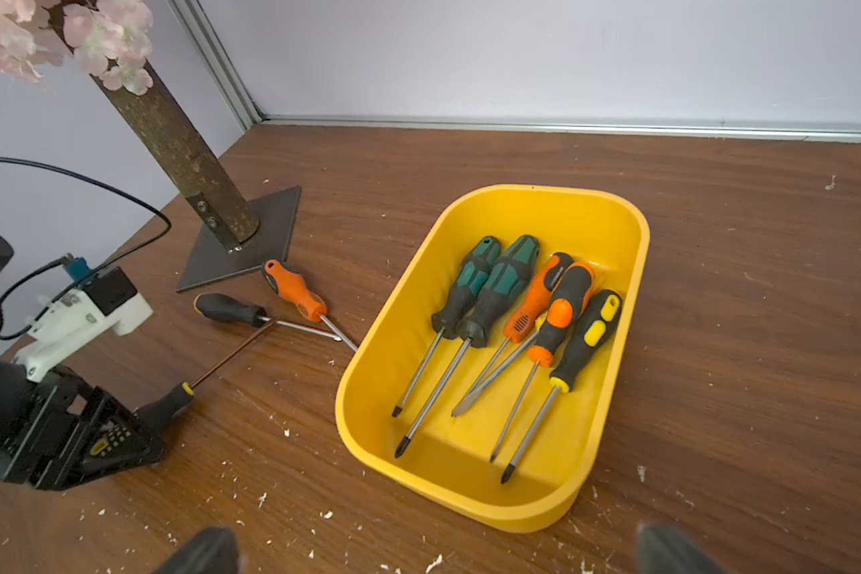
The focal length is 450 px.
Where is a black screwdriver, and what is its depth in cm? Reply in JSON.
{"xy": [474, 268], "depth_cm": 38.9}
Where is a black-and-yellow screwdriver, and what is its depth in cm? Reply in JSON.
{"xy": [600, 318], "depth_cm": 33.3}
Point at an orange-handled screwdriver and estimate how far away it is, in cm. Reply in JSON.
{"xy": [286, 282], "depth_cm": 46.8}
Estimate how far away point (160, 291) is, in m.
0.59
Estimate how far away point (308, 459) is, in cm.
36.2
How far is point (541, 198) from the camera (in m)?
0.37
